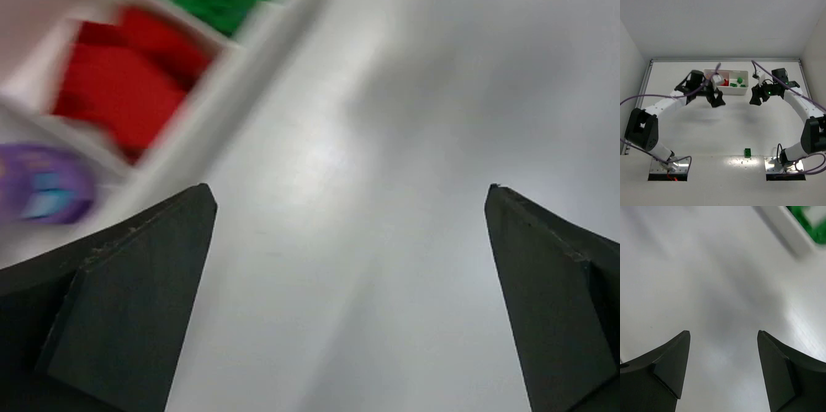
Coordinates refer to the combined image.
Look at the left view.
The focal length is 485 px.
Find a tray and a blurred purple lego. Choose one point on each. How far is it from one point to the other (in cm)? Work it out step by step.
Tray: pixel (293, 2), depth ≈ 26.6 cm
Blurred purple lego: pixel (26, 190), depth ≈ 24.8 cm
Difference in the image plane ≈ 17.0 cm
Depth difference = 26.6 - 24.8 = 1.8 cm
Straight-line distance = √(difference in the image plane² + depth difference²) = √(17.0² + 1.8²) = 17.1 cm
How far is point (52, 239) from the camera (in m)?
0.283
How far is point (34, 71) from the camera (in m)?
0.306
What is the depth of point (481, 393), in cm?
31.2
